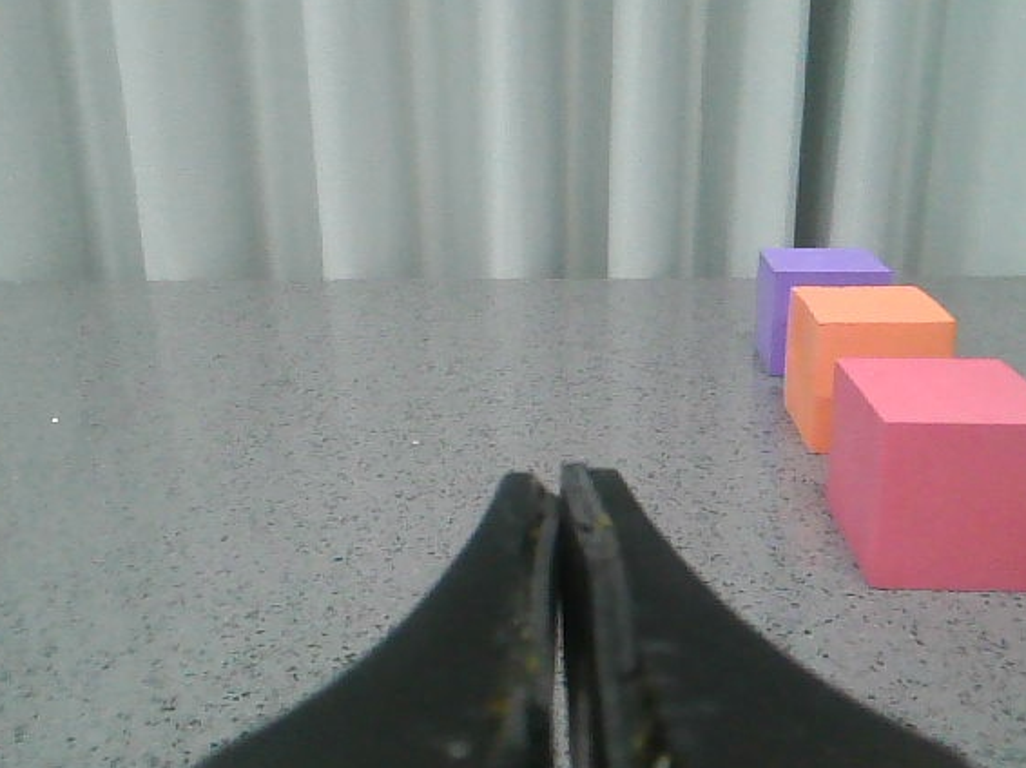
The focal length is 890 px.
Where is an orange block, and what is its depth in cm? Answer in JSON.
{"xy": [834, 321], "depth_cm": 37.6}
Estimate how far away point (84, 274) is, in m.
0.734
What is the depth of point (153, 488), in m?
0.370
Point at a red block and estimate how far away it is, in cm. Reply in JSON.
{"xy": [950, 462], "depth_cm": 27.9}
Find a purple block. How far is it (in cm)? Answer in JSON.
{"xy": [785, 267], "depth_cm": 48.1}
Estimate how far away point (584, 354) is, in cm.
52.3
